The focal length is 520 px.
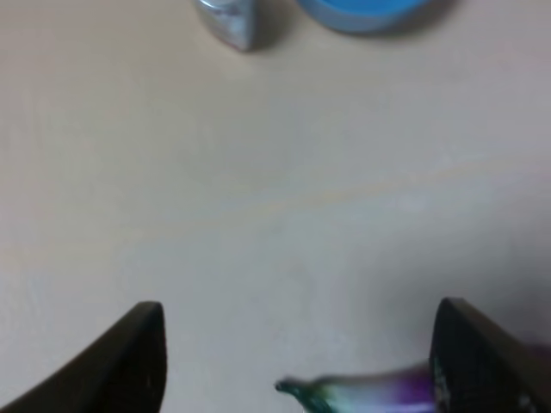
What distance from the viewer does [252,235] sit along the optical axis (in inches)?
14.04

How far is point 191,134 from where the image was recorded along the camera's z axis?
36.2cm

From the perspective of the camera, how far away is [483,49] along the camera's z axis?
0.372 meters

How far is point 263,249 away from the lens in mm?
356

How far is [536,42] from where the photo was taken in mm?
376

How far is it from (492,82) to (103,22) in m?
0.275

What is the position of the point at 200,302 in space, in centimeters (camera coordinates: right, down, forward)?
(-5.0, 6.7, 35.2)

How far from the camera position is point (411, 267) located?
35.5cm

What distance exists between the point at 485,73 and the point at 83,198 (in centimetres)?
29.2

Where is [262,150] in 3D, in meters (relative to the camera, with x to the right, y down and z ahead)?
(-0.008, -0.036, 0.362)

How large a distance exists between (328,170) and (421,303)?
0.109 metres

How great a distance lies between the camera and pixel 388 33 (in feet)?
1.215

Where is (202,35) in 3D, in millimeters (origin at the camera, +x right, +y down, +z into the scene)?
(-50, -117, 368)

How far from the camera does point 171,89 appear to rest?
0.364 m

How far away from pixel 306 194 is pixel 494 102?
14.6 cm

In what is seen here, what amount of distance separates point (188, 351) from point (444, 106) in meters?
0.242

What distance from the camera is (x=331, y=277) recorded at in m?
0.355

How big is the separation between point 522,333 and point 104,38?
34.7 centimetres
